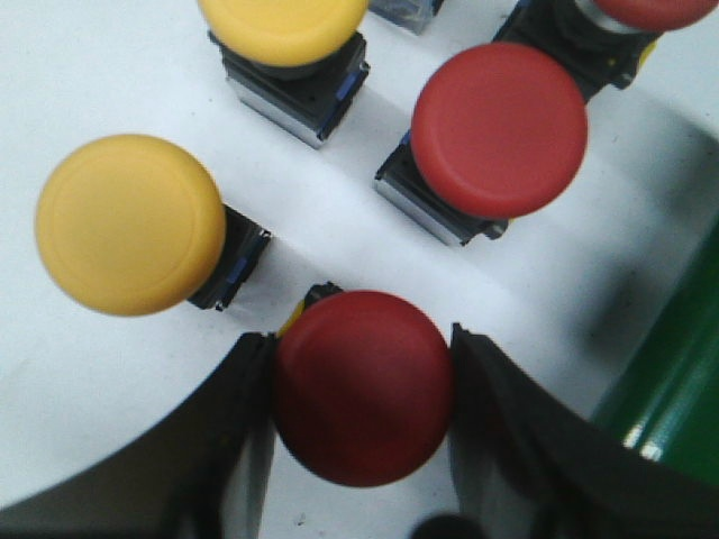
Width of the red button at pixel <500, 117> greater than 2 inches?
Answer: No
